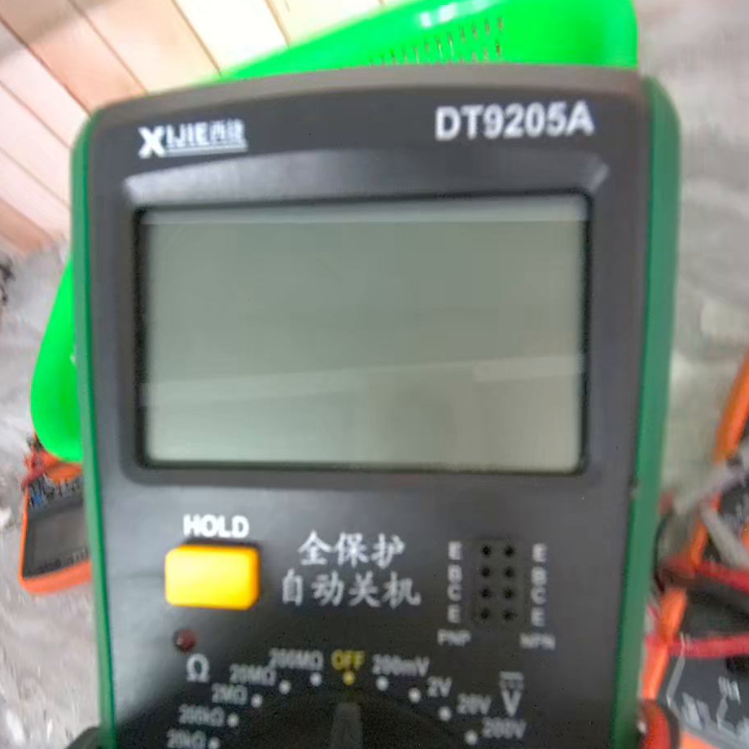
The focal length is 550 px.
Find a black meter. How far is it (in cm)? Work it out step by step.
Position in the image: (374, 286)
Opposite edges: (89, 496), (658, 462)
Span in pixels = sqrt((658 - 89)^2 + (496 - 462)^2) = 570 px
Physical span ≈ 8.0 cm
Distance = focal length * physical span / span in pixels = 550 * 8.0 / 570 = 7.7 cm
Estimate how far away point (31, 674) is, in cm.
44.3
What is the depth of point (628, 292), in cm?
7.0
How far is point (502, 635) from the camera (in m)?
0.07
